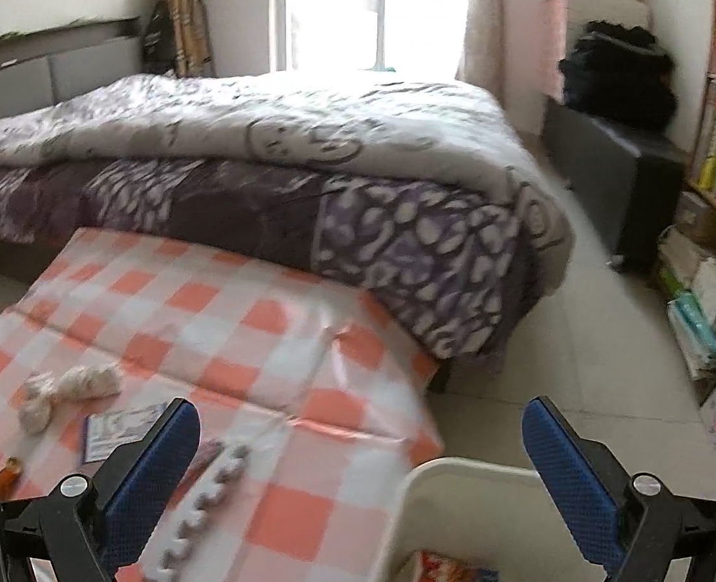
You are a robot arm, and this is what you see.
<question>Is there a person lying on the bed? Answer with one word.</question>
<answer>No</answer>
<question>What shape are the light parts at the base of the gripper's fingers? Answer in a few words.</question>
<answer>Round, like small discs</answer>
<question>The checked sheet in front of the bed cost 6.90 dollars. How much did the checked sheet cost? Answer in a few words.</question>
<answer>6.90 dollars</answer>
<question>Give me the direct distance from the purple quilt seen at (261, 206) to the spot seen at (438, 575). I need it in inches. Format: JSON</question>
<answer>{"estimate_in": 22.2}</answer>
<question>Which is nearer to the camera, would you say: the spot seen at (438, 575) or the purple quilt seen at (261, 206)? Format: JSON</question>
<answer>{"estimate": "spot seen at (438, 575)"}</answer>
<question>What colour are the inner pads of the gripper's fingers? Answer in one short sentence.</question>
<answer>The inner pads are blue.</answer>
